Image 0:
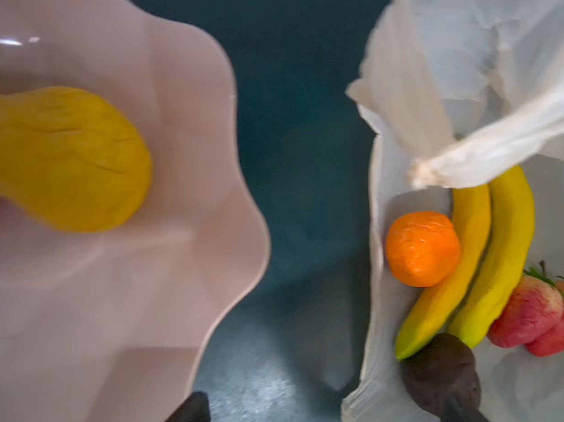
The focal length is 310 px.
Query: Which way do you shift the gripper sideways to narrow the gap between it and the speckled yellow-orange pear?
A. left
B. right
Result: A
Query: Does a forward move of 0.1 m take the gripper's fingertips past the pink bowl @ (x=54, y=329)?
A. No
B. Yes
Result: B
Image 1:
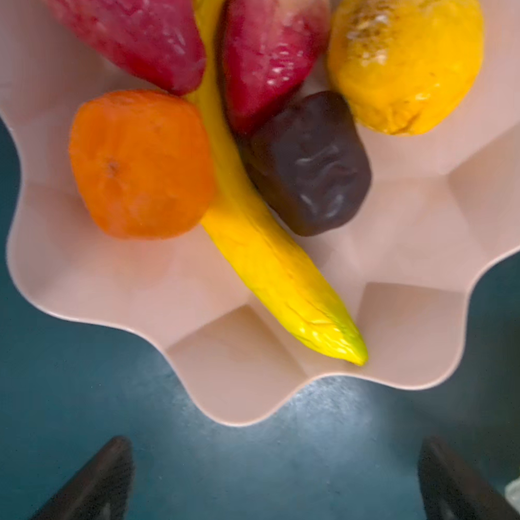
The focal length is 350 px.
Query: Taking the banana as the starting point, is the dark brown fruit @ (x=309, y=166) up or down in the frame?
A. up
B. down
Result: A
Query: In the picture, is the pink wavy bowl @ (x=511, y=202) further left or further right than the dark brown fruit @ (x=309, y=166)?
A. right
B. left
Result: A
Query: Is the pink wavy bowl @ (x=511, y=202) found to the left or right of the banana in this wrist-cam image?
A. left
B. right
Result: B
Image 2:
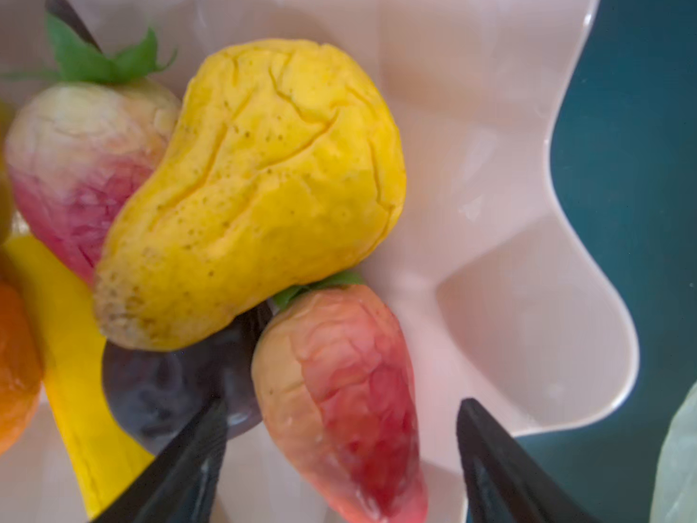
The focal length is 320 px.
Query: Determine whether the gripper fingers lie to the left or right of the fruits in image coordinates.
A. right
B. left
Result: A
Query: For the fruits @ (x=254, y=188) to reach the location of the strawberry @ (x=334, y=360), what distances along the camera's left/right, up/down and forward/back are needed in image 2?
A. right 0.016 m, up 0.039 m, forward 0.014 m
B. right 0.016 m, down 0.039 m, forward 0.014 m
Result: B
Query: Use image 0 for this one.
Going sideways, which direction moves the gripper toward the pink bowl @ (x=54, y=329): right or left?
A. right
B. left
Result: B
